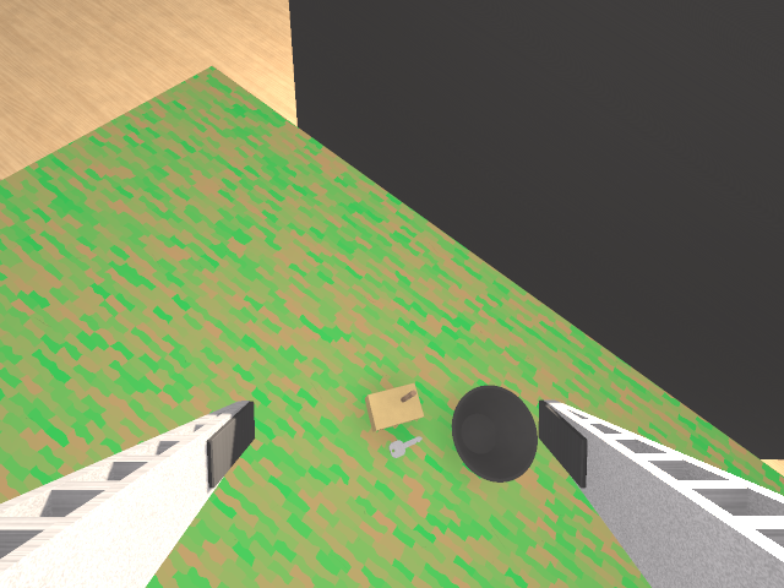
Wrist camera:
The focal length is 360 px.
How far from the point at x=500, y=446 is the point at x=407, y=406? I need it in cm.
14 centimetres
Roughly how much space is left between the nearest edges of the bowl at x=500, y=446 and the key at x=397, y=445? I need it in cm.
4 centimetres
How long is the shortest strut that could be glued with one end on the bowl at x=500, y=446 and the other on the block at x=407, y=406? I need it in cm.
4 centimetres
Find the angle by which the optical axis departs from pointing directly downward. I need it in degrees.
26°
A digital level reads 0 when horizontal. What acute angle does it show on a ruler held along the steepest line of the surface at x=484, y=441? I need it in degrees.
0°
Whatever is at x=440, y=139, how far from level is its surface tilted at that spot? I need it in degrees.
90°
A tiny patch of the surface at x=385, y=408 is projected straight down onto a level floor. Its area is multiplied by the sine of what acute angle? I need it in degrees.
90°
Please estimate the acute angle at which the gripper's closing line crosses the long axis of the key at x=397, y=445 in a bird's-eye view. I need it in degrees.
22°
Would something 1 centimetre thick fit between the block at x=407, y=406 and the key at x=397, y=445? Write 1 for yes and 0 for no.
1
